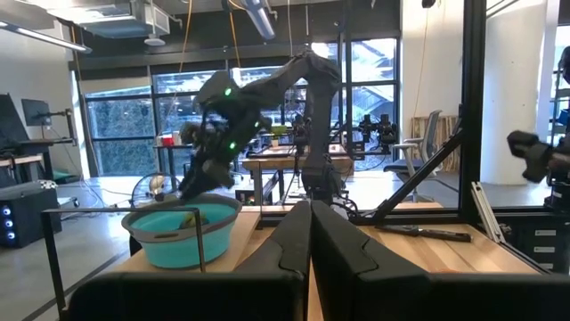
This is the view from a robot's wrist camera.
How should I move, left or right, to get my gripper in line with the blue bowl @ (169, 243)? left
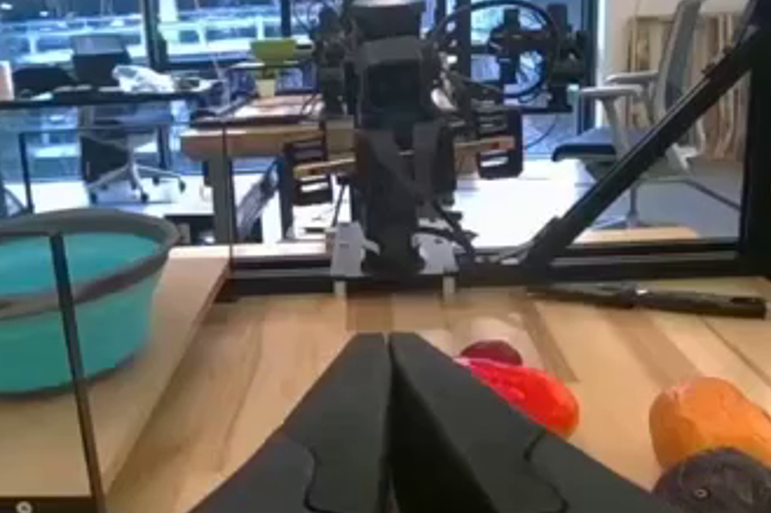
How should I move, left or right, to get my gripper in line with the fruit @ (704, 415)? right
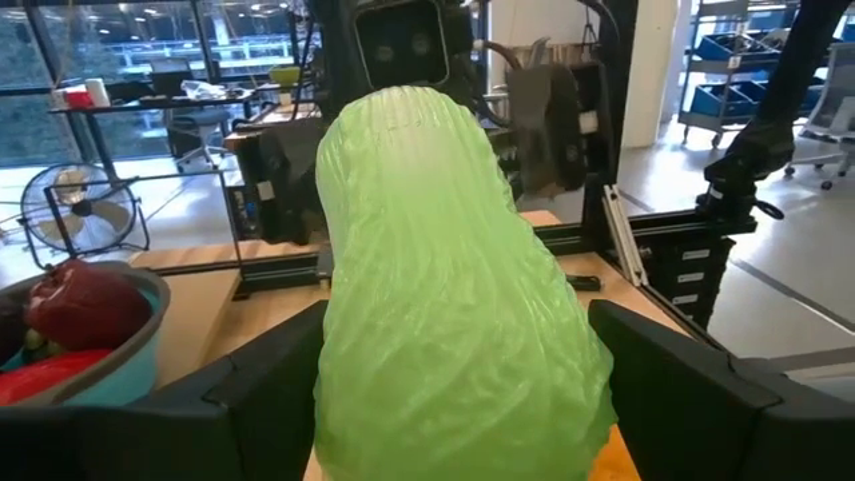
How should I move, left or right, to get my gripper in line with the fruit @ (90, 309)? left
